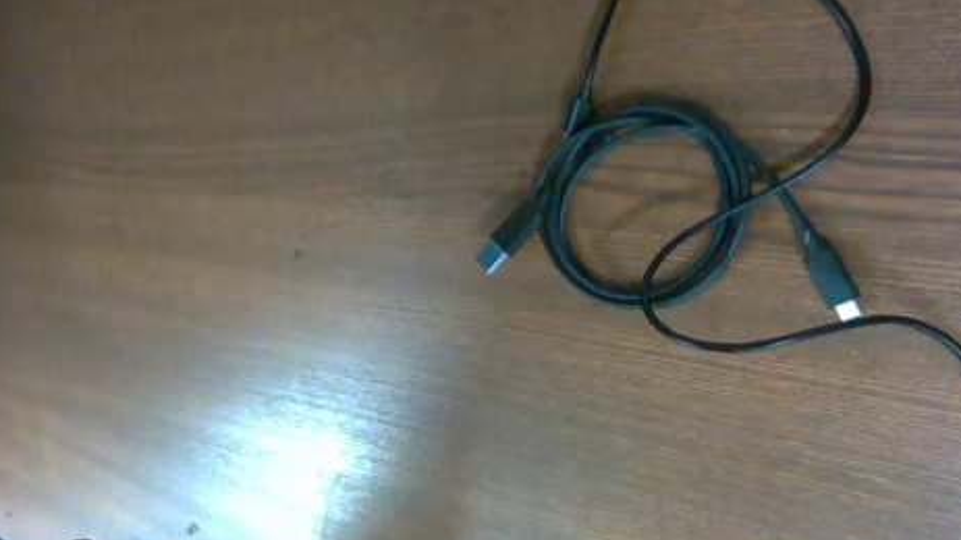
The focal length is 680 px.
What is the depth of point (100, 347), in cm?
54.8
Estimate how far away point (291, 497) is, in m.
0.460
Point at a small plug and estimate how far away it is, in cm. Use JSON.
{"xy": [829, 273], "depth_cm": 26.2}
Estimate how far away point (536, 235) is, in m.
0.331
